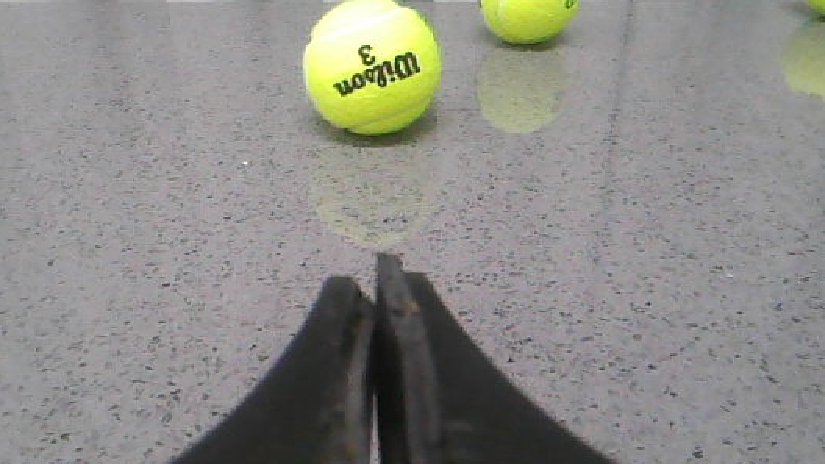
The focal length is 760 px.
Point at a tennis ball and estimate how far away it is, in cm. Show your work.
Location: (372, 53)
Edge pixels: (344, 129), (398, 4)
Span in pixels = √((398 − 344)² + (129 − 4)²) = 136 px
Physical span ≈ 6.6 cm
Depth = focal length × physical span / span in pixels = 760 × 6.6 / 136 = 36.9 cm
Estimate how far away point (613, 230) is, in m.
0.30
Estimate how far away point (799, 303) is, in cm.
25.3
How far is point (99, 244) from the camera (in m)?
0.30
